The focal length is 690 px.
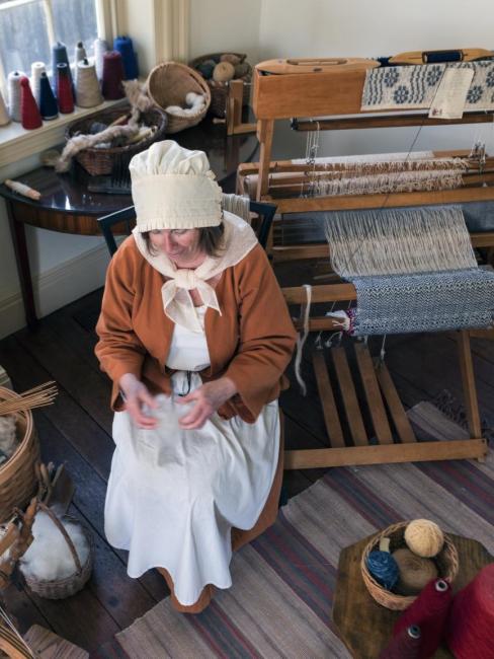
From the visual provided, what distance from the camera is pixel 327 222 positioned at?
2225 mm

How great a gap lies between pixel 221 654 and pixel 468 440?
1148 mm

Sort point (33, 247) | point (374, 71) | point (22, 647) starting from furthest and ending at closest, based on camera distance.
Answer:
point (33, 247), point (374, 71), point (22, 647)

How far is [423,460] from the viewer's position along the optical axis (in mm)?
2504

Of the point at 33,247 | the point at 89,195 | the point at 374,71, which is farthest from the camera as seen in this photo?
the point at 33,247

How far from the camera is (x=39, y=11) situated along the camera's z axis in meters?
2.49

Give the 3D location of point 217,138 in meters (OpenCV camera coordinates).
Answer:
(-0.12, -0.77, 2.78)

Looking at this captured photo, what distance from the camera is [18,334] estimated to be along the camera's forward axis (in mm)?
2938

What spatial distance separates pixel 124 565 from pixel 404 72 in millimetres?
1681

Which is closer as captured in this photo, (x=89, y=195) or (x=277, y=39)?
(x=89, y=195)

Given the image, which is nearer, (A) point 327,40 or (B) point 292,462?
(B) point 292,462

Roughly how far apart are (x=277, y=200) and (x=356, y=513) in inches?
43.0

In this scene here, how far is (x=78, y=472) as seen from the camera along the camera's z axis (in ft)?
7.94

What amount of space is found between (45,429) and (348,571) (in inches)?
52.9

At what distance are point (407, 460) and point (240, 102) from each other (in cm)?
150

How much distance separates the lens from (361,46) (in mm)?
2887

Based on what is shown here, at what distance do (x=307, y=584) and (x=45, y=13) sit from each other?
217cm

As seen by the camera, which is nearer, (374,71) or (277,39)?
(374,71)

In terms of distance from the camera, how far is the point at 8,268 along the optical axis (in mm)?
2783

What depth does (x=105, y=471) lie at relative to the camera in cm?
243

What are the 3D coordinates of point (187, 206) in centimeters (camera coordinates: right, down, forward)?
(-14, -28, 159)

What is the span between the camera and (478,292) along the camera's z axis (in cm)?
211

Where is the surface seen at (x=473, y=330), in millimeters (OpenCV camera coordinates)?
(811, 2, 2479)
